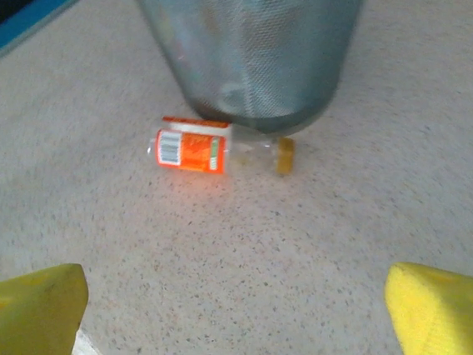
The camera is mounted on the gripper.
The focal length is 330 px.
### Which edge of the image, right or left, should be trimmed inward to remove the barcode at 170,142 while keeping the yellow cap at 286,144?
left

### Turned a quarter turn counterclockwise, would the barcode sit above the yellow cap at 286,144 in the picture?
no

